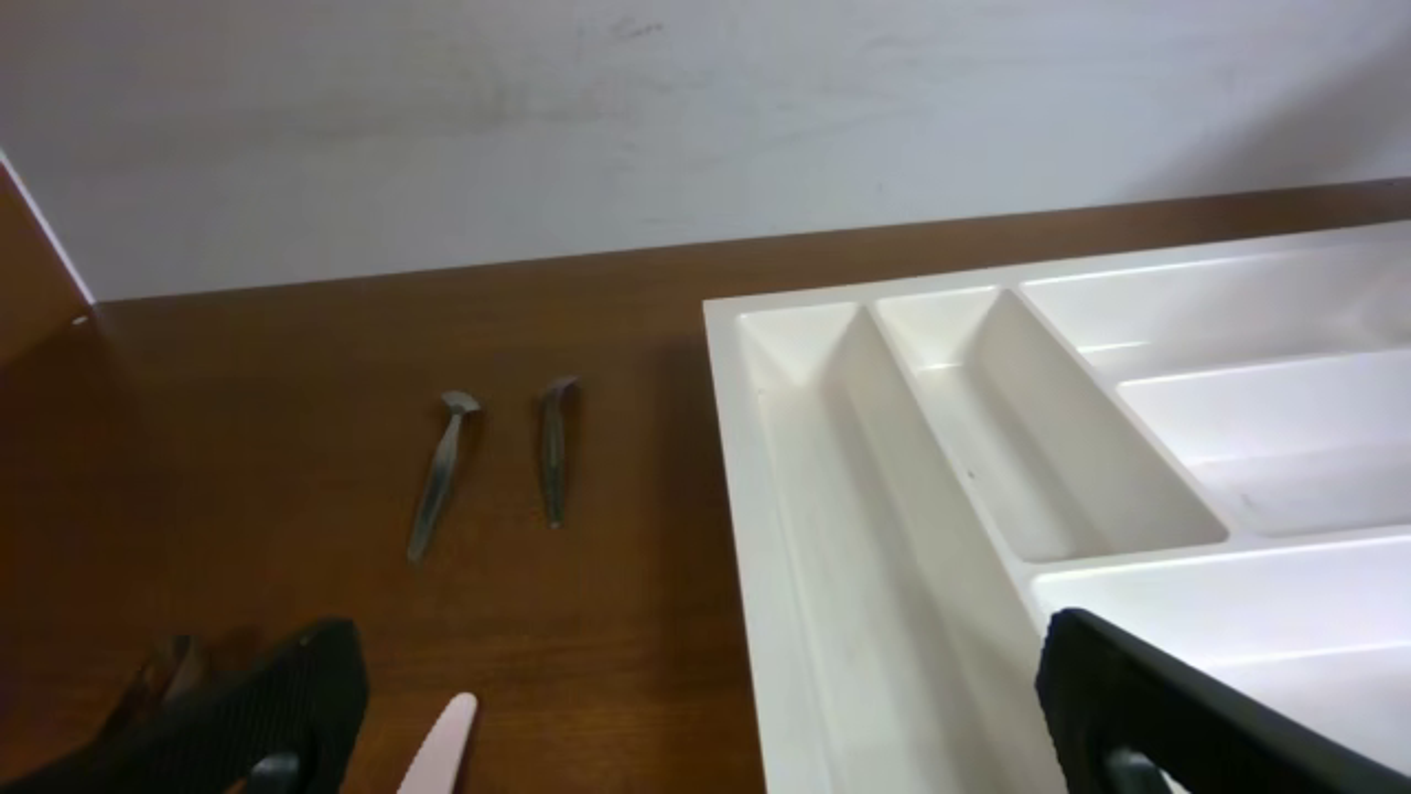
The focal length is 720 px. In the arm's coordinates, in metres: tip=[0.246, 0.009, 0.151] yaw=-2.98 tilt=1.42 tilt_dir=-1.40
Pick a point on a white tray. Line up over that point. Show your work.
White tray: at (1099, 433)
Spot straight below the gripper: below the picture
Offset right in the picture ≈ 0.166 m
Offset up in the picture ≈ 0.197 m
Picture right, in the arm's axes = (cos(yaw), sin(yaw)) = (cos(-2.98), sin(-2.98)) = (-0.987, -0.161)
Picture up, in the arm's axes = (-sin(yaw), cos(yaw)) = (0.161, -0.987)
Move = offset right × picture right + offset up × picture up = 0.166 × (-0.987, -0.161) + 0.197 × (0.161, -0.987) = (-0.132, -0.221) m
New position = tip + move = (0.246, 0.009) + (-0.132, -0.221) = (0.114, -0.212) m
Length of the move = √((-0.132)² + (-0.221)²) = 0.257 m
Already lined up (within 0.02 m)? 0.257 ≥ 0.02, so no
